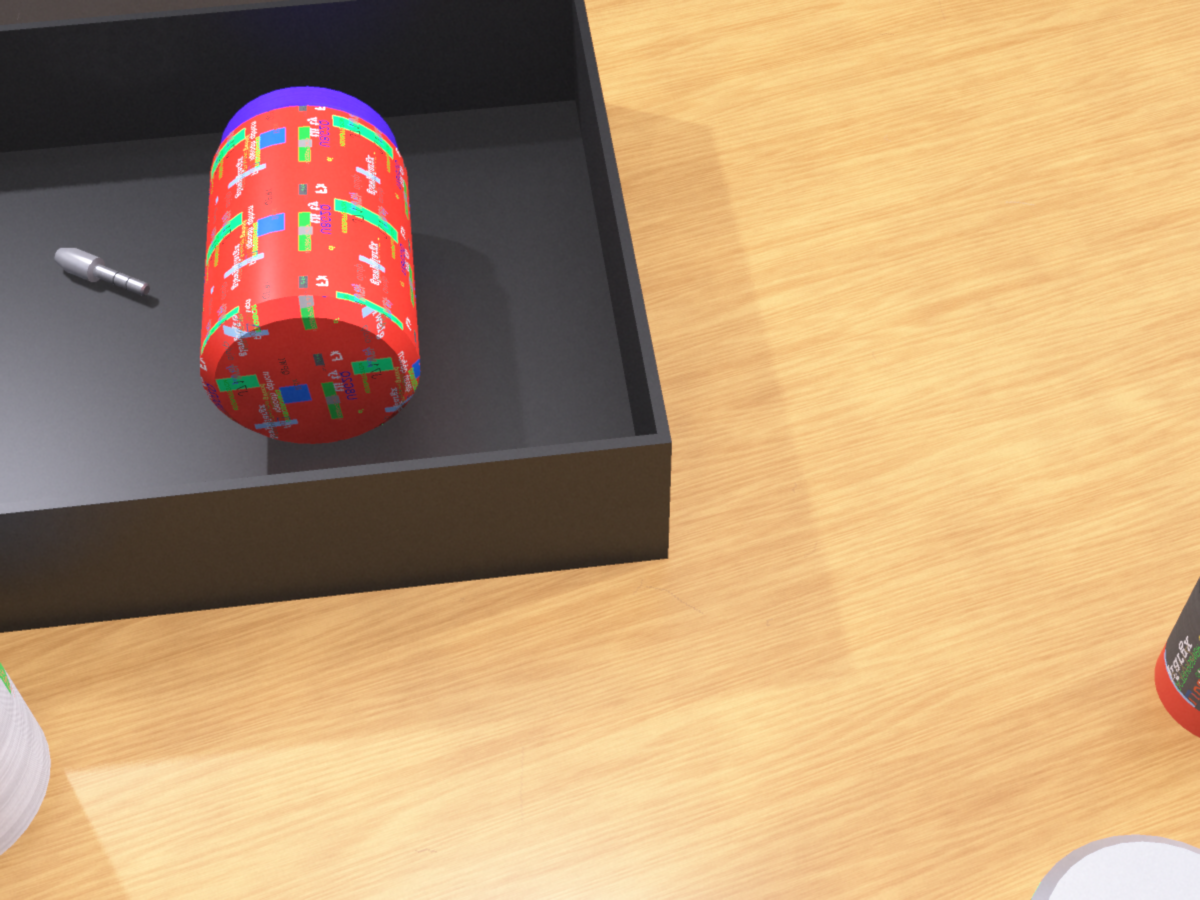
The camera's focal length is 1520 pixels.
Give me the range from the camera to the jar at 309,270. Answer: 60.0 cm
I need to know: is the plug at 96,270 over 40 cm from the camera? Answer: yes
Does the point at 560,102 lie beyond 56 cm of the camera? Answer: yes
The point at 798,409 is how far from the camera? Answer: 67.1 cm
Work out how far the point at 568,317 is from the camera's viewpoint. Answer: 70.4 cm
